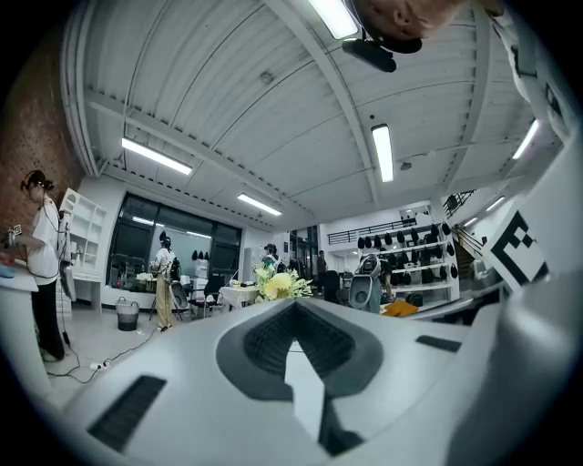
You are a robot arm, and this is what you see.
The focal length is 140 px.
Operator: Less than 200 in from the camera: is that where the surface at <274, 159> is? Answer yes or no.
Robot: Yes
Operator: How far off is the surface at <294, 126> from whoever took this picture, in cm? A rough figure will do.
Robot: The camera is 157 cm from the surface at <294, 126>.
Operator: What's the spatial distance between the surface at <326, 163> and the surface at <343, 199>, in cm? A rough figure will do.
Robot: The distance is about 142 cm.
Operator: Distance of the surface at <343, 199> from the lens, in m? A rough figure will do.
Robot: Roughly 3.37 m.
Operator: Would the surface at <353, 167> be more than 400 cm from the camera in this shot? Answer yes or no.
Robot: No
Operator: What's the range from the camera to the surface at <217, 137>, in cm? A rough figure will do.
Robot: About 163 cm.
